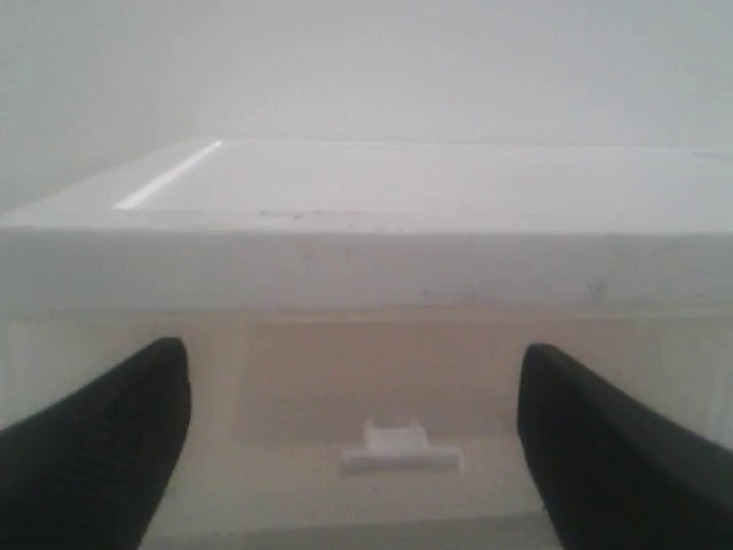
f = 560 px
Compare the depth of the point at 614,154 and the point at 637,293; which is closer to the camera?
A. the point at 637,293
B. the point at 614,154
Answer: A. the point at 637,293
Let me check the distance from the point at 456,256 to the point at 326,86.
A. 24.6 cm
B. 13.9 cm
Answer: A. 24.6 cm
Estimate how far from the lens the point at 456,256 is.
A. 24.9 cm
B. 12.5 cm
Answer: B. 12.5 cm
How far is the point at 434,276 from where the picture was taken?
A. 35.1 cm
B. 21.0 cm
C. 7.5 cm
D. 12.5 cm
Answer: D. 12.5 cm
